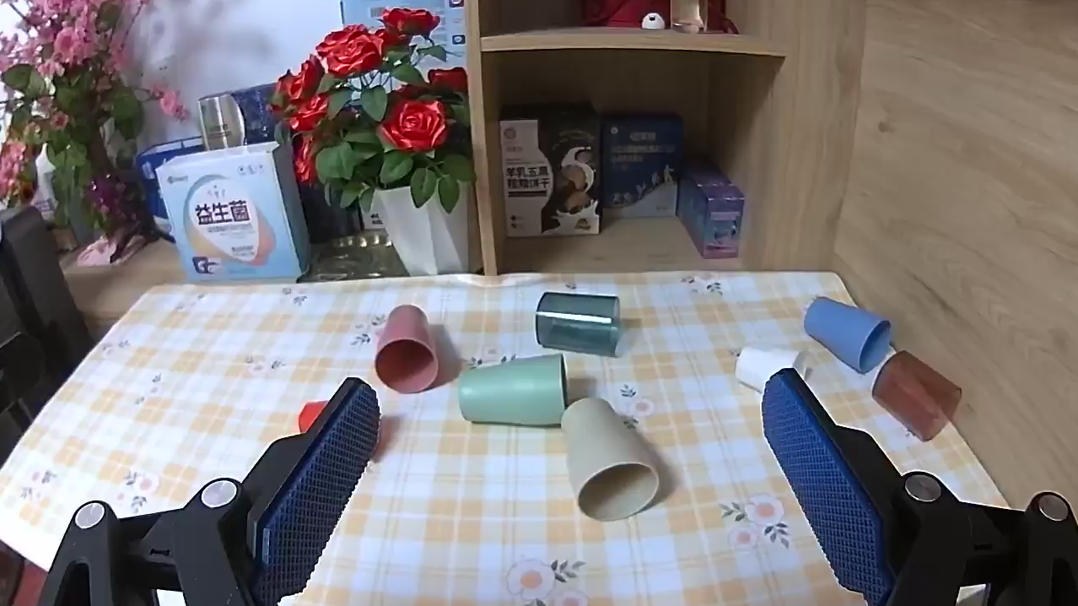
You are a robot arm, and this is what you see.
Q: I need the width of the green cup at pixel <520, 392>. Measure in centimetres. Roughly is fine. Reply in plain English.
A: The width of the green cup at pixel <520, 392> is 6 cm.
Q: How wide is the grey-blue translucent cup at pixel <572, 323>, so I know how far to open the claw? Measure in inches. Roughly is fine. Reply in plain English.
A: A gripper closing on the grey-blue translucent cup at pixel <572, 323> needs an opening of about 3 in.
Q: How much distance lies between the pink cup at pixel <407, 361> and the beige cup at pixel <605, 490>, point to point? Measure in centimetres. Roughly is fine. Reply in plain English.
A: The direct distance between the pink cup at pixel <407, 361> and the beige cup at pixel <605, 490> works out to 28 cm.
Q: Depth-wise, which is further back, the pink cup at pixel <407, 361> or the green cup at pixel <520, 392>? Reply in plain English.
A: Between the pink cup at pixel <407, 361> and the green cup at pixel <520, 392>, the object deeper in the scene is the pink cup.
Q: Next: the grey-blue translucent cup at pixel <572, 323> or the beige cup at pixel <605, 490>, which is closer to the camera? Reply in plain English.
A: Comparing the grey-blue translucent cup at pixel <572, 323> and the beige cup at pixel <605, 490>, the smaller distance from the camera belongs to the beige cup.
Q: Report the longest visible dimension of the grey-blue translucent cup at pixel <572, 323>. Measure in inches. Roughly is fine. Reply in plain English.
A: Along its longest axis, the grey-blue translucent cup at pixel <572, 323> measures 4 in.
